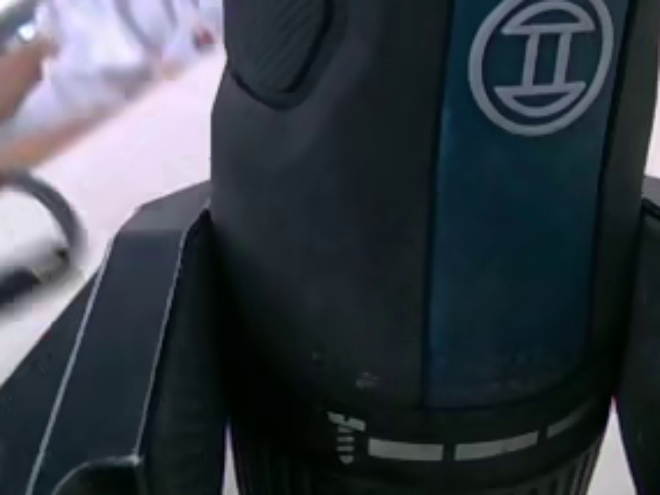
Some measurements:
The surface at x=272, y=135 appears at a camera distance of 71 mm.
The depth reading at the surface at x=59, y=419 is 63 mm.
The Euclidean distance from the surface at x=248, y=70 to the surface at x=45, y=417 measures 29 mm.
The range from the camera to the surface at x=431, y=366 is 74 mm.
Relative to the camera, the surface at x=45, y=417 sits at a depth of 63 mm.
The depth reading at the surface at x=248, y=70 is 71 mm.
